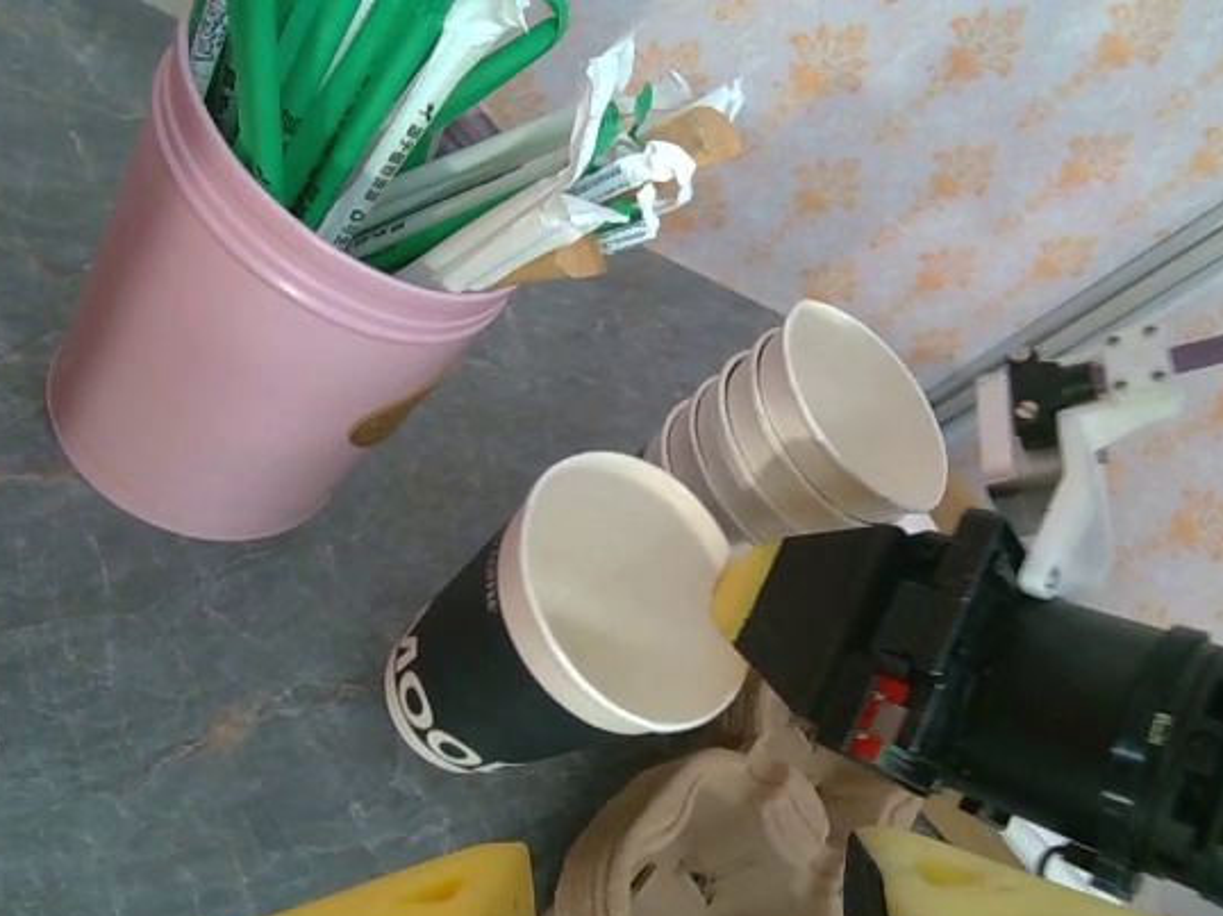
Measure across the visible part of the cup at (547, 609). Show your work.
True size ≈ 11.0 cm
Edge pixels: (401, 640), (720, 574)
Apparent size = √((720 - 401)² + (640 - 574)²) = 326 px
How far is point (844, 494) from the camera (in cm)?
30.7
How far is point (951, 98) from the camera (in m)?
0.556
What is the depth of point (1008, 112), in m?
0.571
